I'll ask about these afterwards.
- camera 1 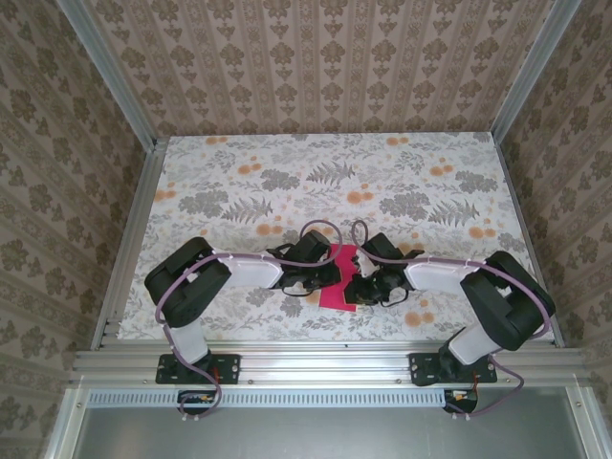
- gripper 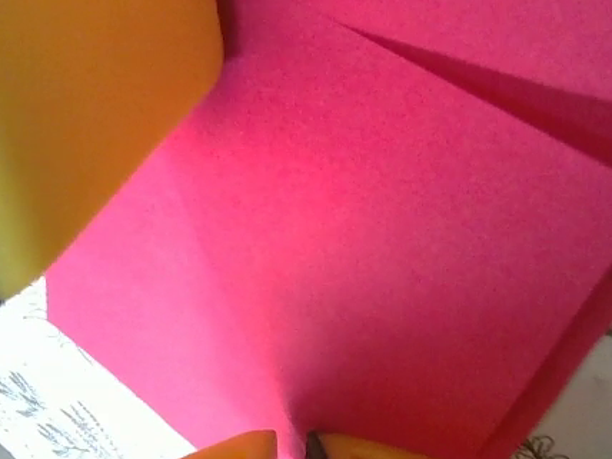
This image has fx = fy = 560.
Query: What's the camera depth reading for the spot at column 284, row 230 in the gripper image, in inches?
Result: 3 inches.
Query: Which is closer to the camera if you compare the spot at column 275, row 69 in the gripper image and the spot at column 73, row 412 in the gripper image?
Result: The spot at column 275, row 69 in the gripper image.
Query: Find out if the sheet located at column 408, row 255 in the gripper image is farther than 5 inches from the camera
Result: No.
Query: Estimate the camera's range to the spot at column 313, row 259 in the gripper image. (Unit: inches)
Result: 3 inches.
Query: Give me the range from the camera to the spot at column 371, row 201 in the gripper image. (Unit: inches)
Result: 3 inches.
